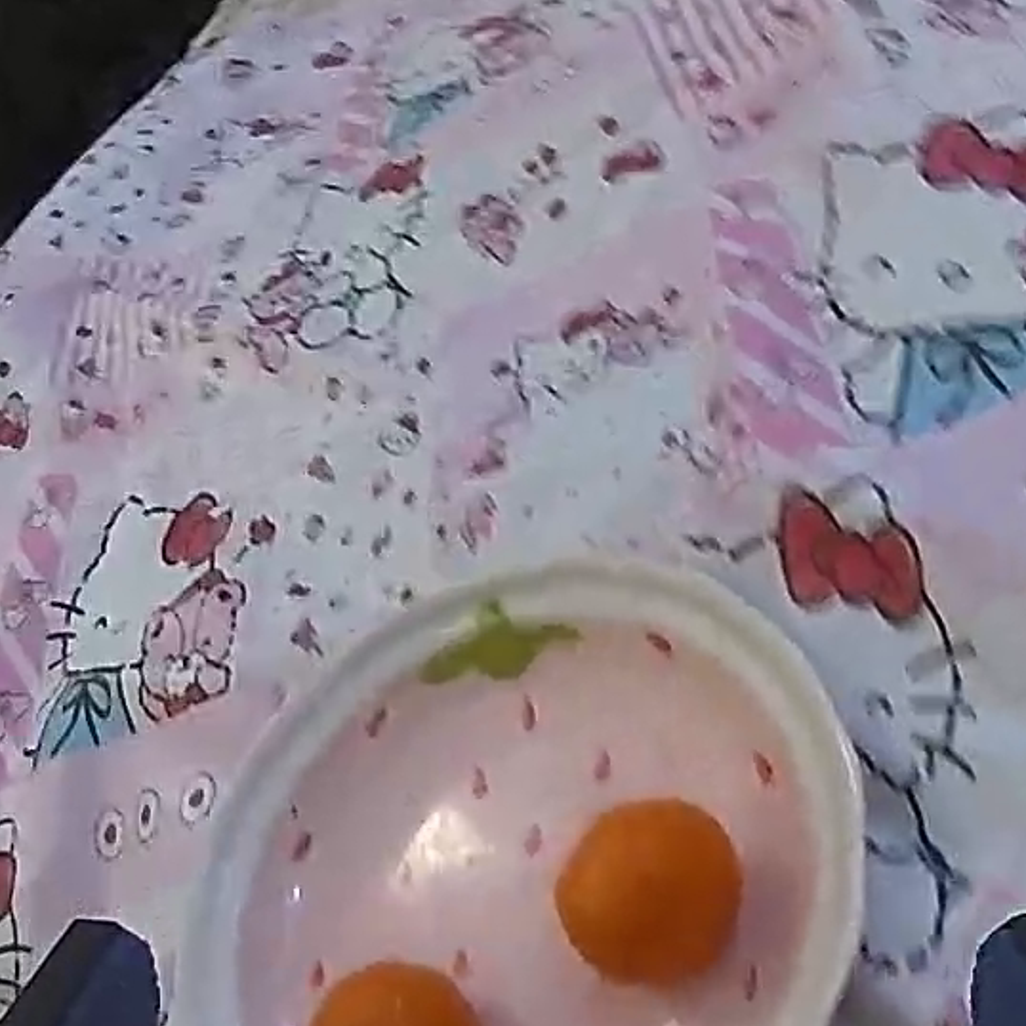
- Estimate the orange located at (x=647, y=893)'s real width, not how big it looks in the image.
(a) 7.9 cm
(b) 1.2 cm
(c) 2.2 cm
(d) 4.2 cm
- d
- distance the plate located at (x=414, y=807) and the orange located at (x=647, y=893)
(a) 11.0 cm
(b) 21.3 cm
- a
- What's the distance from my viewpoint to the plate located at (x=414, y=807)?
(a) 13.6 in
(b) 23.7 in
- a
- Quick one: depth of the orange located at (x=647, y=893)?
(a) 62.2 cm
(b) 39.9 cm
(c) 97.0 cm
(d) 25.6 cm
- d
